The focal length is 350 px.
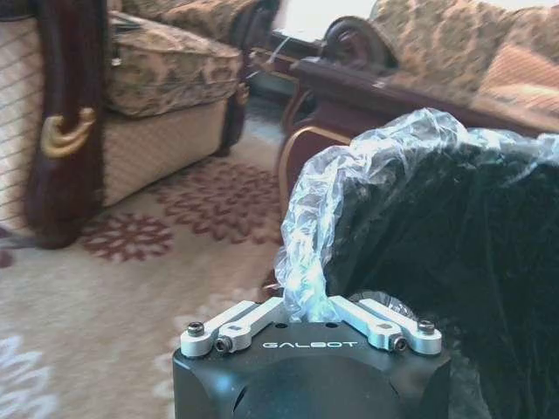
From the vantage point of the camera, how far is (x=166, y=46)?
0.803 m

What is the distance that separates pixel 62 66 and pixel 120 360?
0.529 m

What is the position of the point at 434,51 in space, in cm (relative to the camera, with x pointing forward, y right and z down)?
(201.0, 90.6, -96.0)

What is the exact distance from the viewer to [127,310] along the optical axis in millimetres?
676

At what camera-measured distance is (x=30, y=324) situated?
59.7cm

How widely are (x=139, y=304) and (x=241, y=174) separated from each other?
0.775 metres

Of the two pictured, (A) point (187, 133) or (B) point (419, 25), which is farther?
(B) point (419, 25)

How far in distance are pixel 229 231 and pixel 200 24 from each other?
71.1 centimetres

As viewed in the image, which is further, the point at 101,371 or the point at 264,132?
the point at 264,132

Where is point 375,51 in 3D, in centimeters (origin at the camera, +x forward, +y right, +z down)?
(160.5, 44.3, -76.4)

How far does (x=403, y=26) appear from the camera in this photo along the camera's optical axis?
202.8 centimetres

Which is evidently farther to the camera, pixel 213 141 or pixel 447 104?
pixel 213 141

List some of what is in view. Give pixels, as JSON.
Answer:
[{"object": "bin", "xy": [437, 245]}]

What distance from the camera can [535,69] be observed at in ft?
6.066

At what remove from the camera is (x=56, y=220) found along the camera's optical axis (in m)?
0.721

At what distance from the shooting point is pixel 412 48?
2037 mm

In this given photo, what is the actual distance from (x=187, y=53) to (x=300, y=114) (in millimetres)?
1053

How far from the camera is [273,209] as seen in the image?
1174mm
